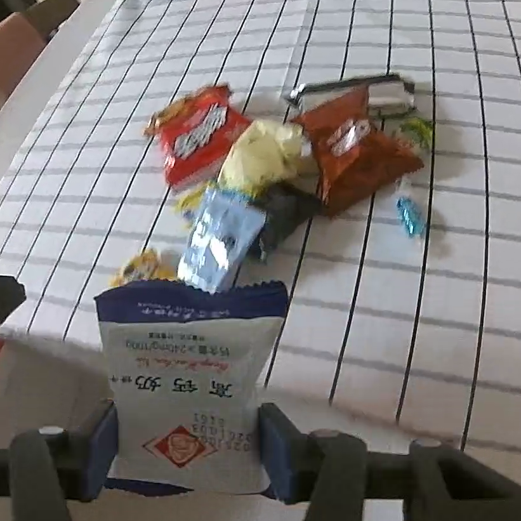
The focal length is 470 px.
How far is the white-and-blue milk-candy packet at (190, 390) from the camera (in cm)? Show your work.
True span ≈ 6.1 cm
Edges: (190, 490), (192, 286)
Span in pixels = √((192 - 190)² + (490 - 286)²) = 204 px
Distance from the camera = focal length × true span / span in pixels = 470 × 6.1 / 204 = 14.1 cm
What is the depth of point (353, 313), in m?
0.32
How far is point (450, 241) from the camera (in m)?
0.31
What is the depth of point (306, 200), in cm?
35.5
